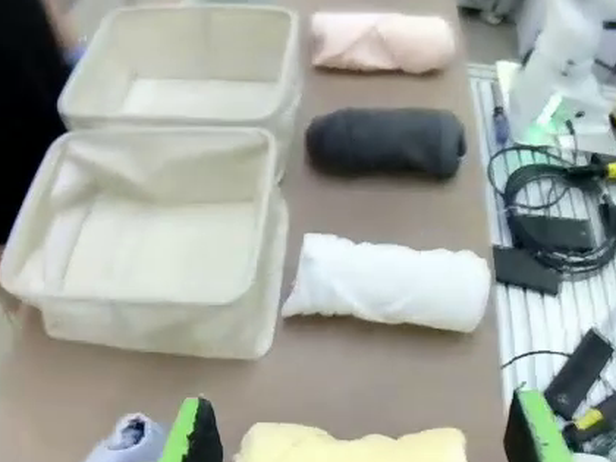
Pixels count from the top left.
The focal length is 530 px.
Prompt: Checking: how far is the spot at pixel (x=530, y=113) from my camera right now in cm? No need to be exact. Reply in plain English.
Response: Approximately 96 cm.

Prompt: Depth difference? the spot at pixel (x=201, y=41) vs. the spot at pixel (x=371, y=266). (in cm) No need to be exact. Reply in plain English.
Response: That's about 21 cm.

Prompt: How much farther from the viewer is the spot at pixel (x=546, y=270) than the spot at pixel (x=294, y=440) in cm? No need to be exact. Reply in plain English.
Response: The spot at pixel (x=546, y=270) is farther by 32 cm.

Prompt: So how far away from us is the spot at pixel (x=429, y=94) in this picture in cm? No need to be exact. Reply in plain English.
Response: 81 cm from the camera.

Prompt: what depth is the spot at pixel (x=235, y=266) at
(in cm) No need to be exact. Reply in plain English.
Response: The camera is 63 cm from the spot at pixel (x=235, y=266).

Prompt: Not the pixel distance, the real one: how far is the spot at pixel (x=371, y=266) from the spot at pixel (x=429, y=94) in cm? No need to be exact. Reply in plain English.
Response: Somewhere around 38 cm.

